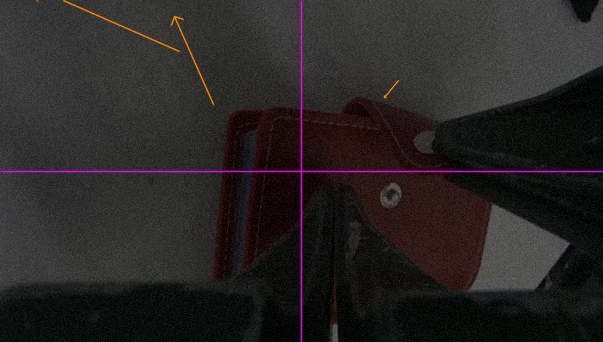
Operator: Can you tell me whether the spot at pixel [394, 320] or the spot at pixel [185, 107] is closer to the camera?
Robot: The spot at pixel [394, 320], by the look of it.
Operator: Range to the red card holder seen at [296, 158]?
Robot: 142 mm or so.
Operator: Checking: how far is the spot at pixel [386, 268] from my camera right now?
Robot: 83 mm, roughly.
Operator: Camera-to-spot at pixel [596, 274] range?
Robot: 274 mm, roughly.
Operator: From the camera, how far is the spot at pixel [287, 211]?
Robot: Close to 144 mm.
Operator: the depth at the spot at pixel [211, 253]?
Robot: I'd say 160 mm.
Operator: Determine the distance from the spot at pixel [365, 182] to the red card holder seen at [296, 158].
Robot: ~27 mm
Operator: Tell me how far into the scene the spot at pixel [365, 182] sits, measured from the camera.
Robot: It's roughly 155 mm from the lens.
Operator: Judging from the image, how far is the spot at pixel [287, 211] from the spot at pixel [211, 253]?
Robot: I get 33 mm.
